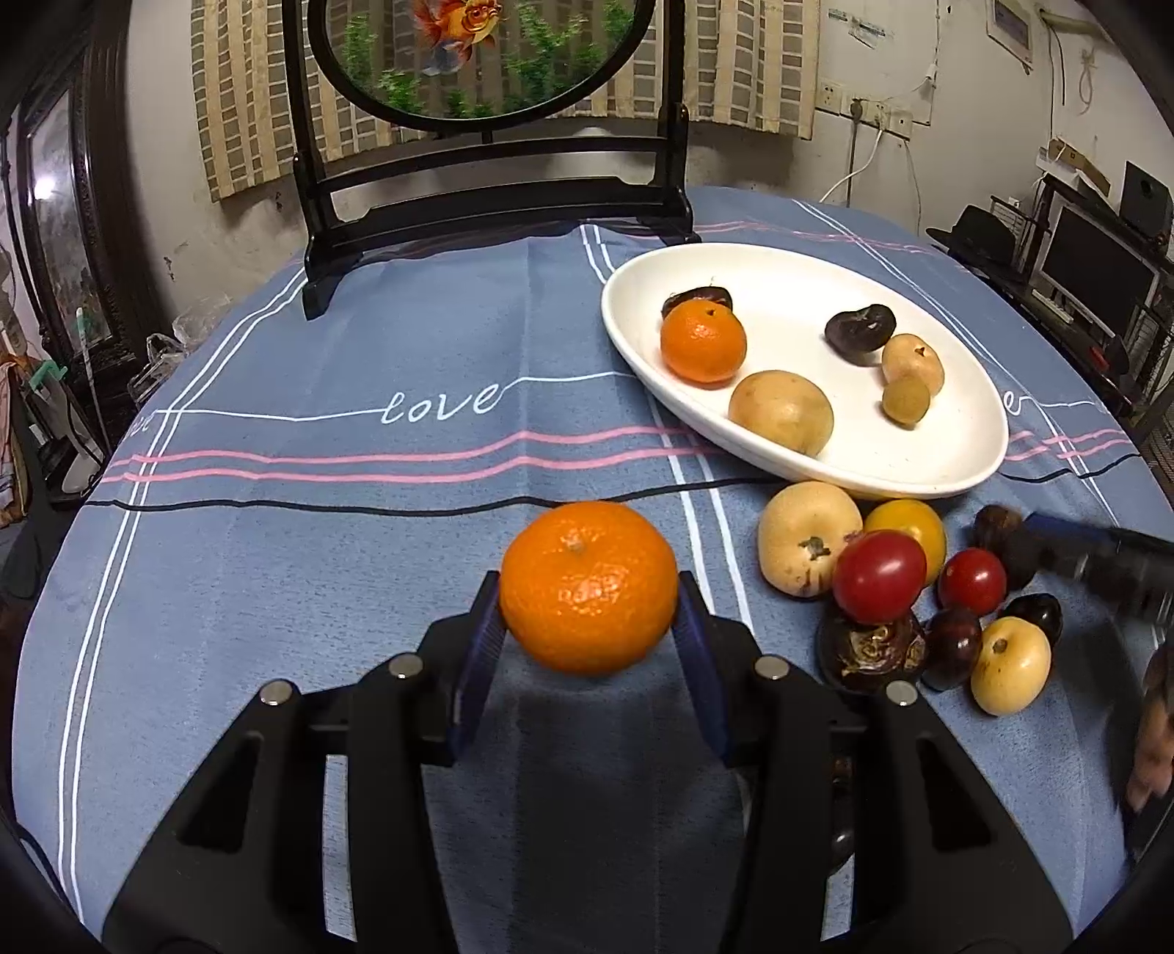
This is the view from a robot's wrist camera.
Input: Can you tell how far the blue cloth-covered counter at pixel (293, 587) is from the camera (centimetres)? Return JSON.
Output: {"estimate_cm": 14.0}
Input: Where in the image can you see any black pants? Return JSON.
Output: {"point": null}
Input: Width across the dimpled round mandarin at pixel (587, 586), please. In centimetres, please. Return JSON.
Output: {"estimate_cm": 4.2}
